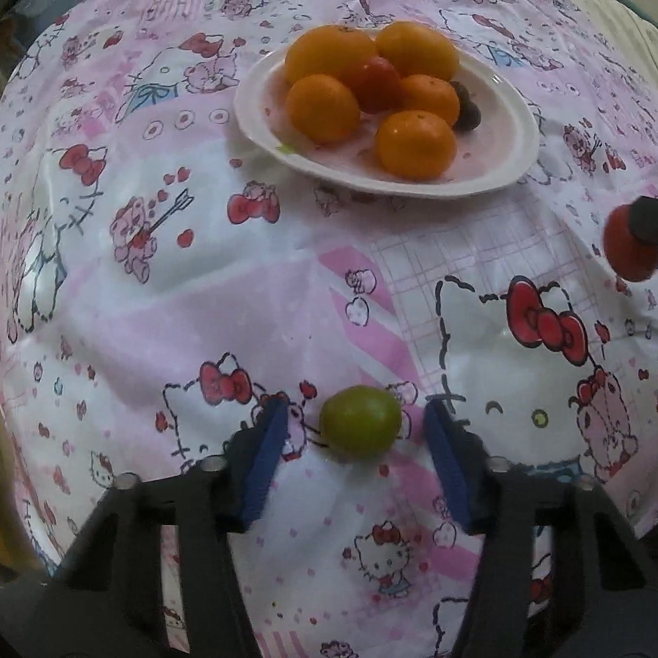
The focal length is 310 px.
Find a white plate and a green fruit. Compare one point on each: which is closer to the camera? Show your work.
White plate: at (494, 154), depth ≈ 16.1 cm
Green fruit: at (359, 421), depth ≈ 11.4 cm
Comparison: 11.4 < 16.1
Closer to the camera: green fruit
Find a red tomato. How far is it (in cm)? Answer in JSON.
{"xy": [373, 83], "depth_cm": 13.3}
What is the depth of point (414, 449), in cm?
12.5
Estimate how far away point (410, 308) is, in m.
0.143
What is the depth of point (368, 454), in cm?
11.6
